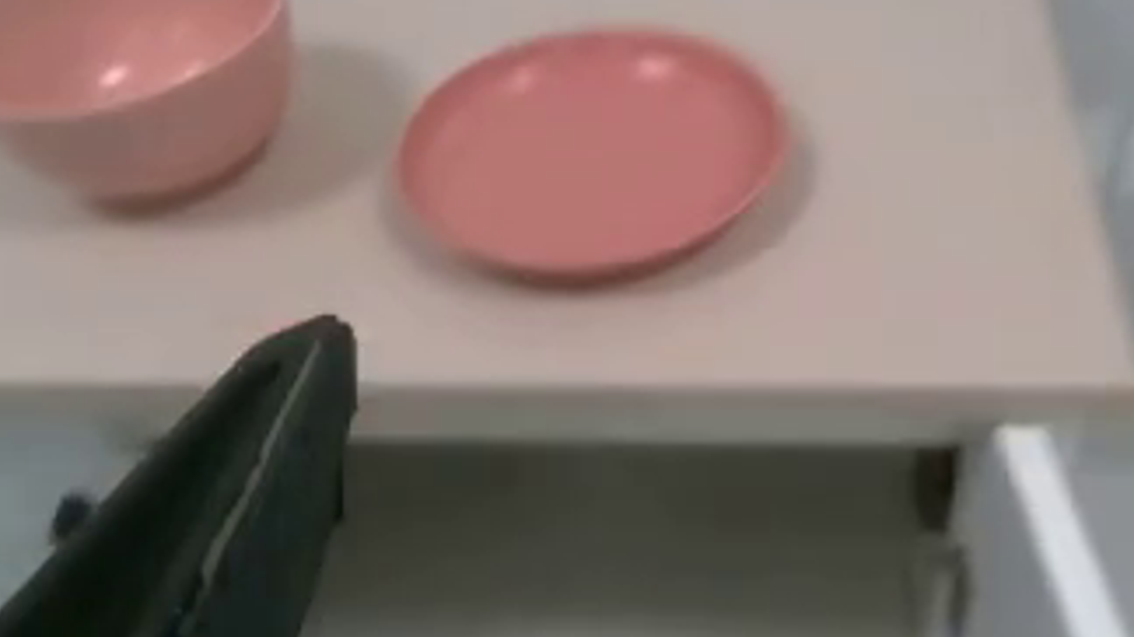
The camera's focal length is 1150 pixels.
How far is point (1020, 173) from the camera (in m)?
0.50
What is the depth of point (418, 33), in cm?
60.7
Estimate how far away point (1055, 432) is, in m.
0.44
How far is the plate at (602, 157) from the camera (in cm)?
49.7
